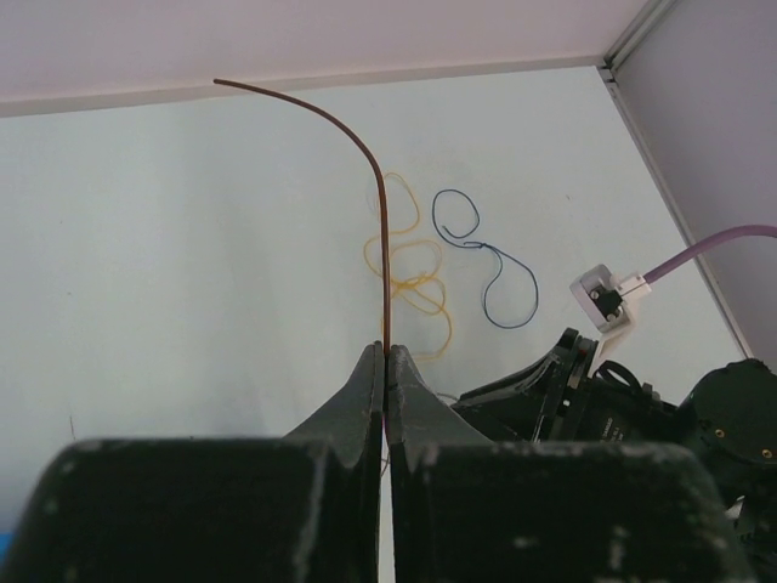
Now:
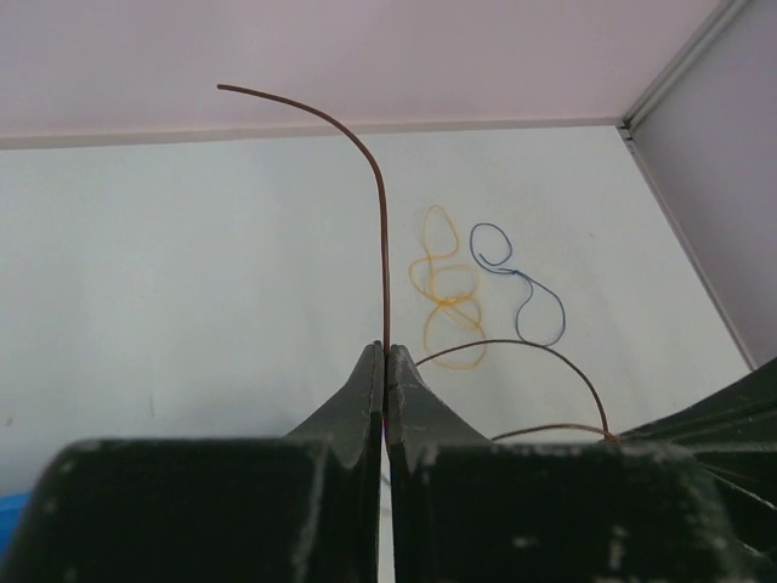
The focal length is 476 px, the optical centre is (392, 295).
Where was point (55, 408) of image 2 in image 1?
out of view
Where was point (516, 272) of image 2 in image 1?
[484, 245]
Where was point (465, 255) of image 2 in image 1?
[427, 228]
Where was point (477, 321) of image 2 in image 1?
[441, 303]
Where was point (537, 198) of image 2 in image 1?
[508, 157]
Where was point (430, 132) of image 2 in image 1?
[385, 84]
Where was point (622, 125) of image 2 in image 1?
[603, 65]
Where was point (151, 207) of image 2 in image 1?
[56, 191]
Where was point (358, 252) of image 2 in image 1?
[305, 231]
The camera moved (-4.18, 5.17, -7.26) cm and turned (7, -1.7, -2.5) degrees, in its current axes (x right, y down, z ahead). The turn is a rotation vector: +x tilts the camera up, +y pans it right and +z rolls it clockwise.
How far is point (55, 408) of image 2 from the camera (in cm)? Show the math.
In image 1: out of view, so can't triangulate
Depth ≈ 51.7 cm
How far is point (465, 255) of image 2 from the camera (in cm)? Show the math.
In image 1: (427, 228)
Lens distortion: small
Corrected for the turn = (427, 228) rotated by (-7, 1.7, 2.5) degrees = (442, 288)
Disparity in y = 288 − 255 = 33 px
Pixels from centre = 288 − 295 = -7 px
Depth = (focal length × move down − pixels from centre × move ahead) ÷ disparity = (476 × 5.17 − (-7) × (-7.26)) ÷ 33 = (2460.92 − 50.82) ÷ 33 = 2410.1 ÷ 33 = 73.0 cm
